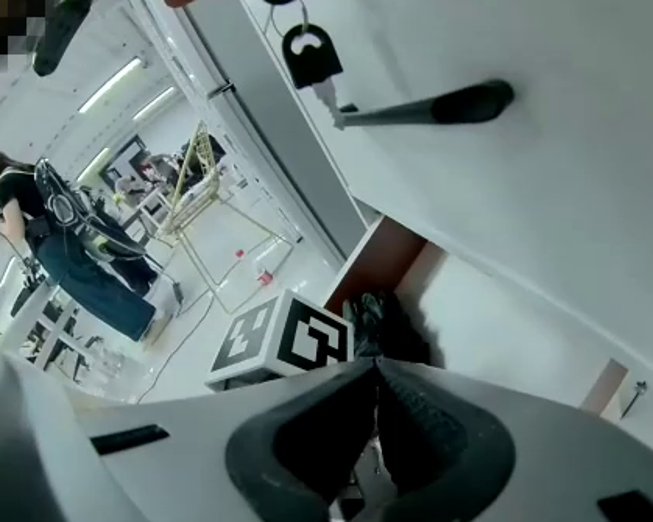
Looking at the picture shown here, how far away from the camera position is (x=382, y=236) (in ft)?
0.960

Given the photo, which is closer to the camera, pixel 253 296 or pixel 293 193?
pixel 293 193

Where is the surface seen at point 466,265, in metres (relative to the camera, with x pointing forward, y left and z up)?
(0.260, -0.173, -0.008)

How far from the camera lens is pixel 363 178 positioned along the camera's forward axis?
19.9cm

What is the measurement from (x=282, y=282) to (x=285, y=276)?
0.115 feet

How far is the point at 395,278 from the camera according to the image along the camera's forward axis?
33.3cm

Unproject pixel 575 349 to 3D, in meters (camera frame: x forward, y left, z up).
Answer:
(0.136, -0.220, -0.090)

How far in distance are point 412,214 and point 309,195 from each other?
50.1cm

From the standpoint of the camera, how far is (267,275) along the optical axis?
1.143 metres

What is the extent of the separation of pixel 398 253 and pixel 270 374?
0.782 ft

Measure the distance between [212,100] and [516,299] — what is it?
0.643m

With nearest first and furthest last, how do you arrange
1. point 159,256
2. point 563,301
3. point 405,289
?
point 563,301 < point 405,289 < point 159,256

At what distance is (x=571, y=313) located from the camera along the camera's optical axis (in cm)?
6.7

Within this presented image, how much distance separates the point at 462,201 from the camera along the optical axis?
0.098 meters

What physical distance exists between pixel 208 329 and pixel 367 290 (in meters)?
1.213

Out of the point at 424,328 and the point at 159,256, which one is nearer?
the point at 424,328

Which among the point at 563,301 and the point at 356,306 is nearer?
the point at 563,301

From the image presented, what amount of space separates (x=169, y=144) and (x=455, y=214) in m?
5.622

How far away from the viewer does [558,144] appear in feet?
0.127

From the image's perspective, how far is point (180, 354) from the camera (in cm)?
125.8

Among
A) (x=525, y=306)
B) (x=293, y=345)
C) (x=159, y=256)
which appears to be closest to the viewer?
(x=293, y=345)

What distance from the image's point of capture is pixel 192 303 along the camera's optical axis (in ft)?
5.073

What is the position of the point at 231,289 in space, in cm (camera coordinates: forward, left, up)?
(135.7, 54.8, -16.3)
